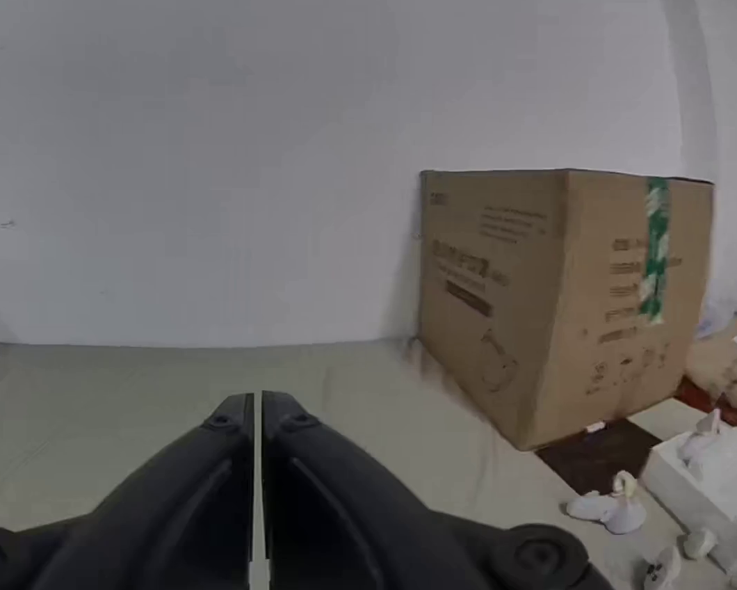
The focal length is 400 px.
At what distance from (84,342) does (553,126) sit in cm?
167.8

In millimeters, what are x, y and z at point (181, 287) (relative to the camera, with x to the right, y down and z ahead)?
(-522, -12, 1027)

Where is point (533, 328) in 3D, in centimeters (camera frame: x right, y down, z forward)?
(30.2, 6.5, 69.4)

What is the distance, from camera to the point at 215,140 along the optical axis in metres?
0.944

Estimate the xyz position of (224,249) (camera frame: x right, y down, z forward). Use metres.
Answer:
(-0.396, -0.123, 1.033)

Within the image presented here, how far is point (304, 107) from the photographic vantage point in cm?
98.7

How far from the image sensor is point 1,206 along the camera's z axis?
796 millimetres

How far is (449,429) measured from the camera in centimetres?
77.5

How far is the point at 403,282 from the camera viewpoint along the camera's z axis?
47.62 inches

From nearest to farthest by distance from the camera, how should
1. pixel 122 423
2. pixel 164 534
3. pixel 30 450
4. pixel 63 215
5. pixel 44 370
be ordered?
1. pixel 164 534
2. pixel 30 450
3. pixel 122 423
4. pixel 44 370
5. pixel 63 215

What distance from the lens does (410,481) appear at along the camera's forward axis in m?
0.623

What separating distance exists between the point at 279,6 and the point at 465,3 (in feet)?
1.945

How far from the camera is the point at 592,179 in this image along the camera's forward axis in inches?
22.93

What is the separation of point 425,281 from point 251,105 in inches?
27.73

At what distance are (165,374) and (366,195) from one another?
0.731 m

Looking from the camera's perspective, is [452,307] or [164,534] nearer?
[164,534]

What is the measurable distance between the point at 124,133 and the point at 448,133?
0.947m

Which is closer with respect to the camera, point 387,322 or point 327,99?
point 327,99

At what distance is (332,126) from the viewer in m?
1.023

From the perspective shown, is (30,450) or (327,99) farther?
(327,99)

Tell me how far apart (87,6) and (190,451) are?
129.5 cm

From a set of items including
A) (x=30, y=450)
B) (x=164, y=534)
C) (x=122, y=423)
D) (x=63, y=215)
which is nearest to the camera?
(x=164, y=534)

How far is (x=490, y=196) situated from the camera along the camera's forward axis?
80.1cm
